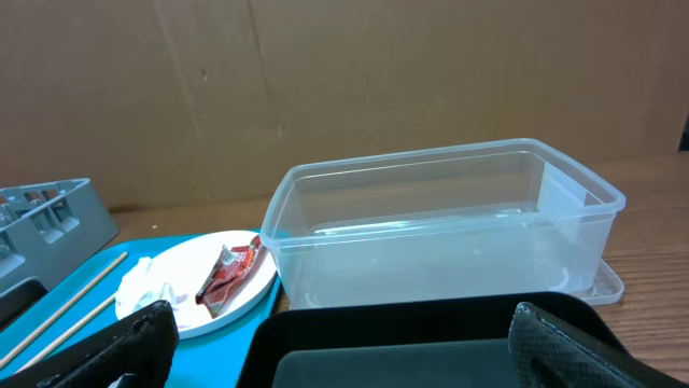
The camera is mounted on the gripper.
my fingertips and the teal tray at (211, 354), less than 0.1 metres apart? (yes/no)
No.
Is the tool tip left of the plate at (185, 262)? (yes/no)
No.
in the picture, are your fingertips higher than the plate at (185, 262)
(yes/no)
No.
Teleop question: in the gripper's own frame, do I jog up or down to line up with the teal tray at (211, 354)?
down
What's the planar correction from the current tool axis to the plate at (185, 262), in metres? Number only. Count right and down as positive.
[-0.211, 0.207]
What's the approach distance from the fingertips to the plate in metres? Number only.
0.312
